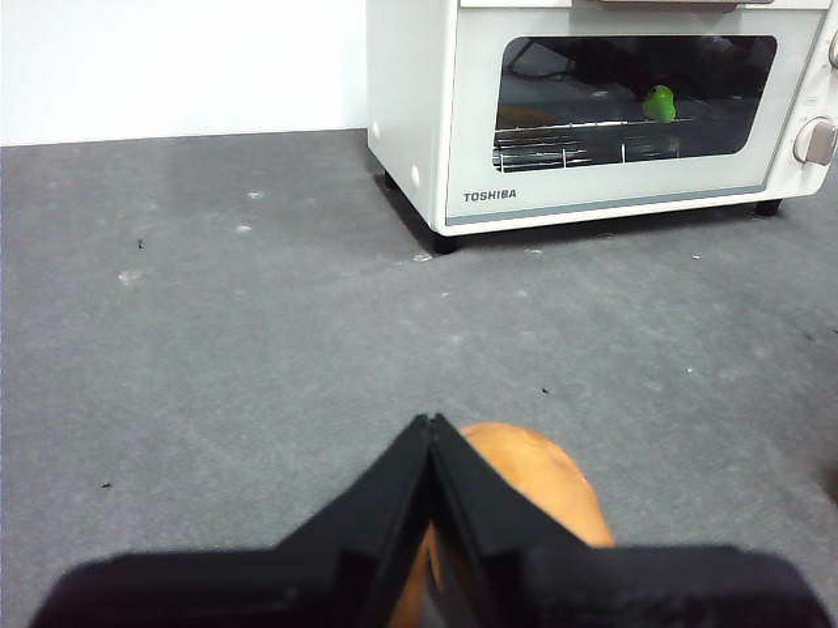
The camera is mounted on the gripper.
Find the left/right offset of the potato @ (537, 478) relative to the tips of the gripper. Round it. Roughly 4 cm to the right for the potato @ (537, 478).
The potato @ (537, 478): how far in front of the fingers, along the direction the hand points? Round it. 7 cm or so.
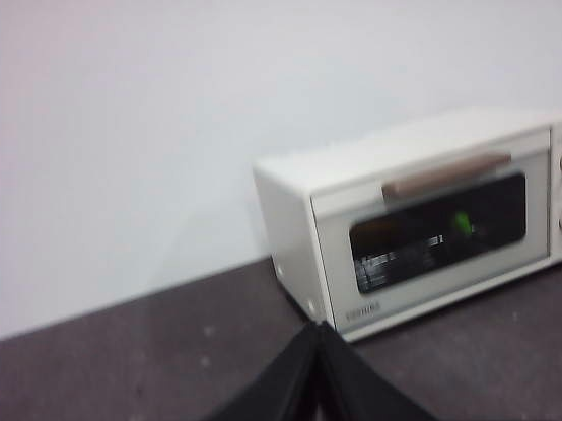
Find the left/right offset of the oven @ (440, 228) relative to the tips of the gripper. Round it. Roughly 14 cm to the right for the oven @ (440, 228).
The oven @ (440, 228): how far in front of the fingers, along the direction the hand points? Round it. 38 cm or so.
